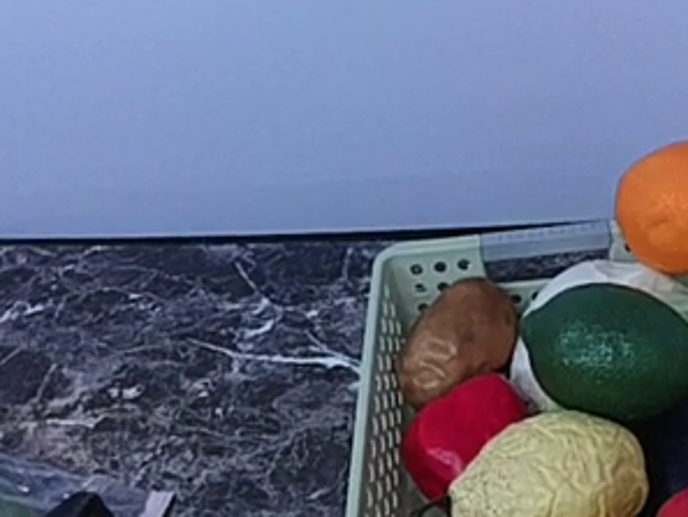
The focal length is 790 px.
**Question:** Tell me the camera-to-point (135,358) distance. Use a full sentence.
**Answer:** The z-distance from the camera to point (135,358) is 58 cm.

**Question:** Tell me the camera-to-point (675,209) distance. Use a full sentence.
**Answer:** The z-distance from the camera to point (675,209) is 38 cm.

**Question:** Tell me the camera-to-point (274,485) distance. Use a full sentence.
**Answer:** The z-distance from the camera to point (274,485) is 47 cm.

